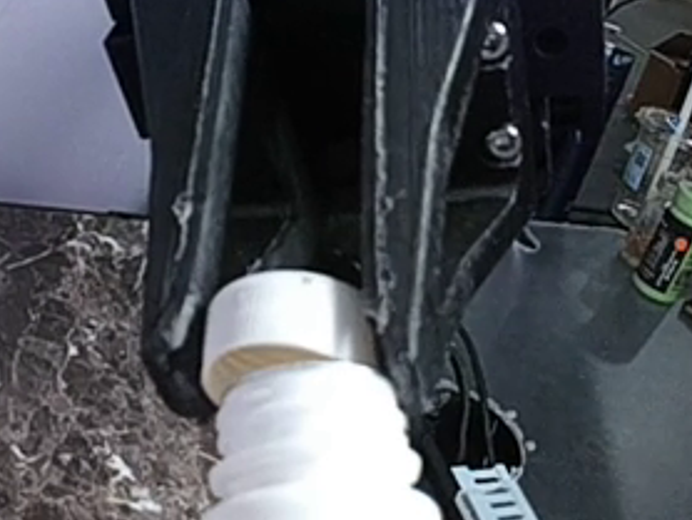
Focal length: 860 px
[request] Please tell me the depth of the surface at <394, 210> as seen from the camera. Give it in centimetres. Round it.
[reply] 11 cm
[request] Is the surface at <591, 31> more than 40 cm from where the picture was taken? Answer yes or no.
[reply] no
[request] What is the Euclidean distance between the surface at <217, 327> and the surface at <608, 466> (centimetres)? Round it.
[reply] 51 cm
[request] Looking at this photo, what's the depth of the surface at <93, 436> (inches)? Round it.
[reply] 18 in
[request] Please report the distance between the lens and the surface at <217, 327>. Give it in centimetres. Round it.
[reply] 10 cm
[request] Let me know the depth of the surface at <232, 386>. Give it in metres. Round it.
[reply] 0.10 m
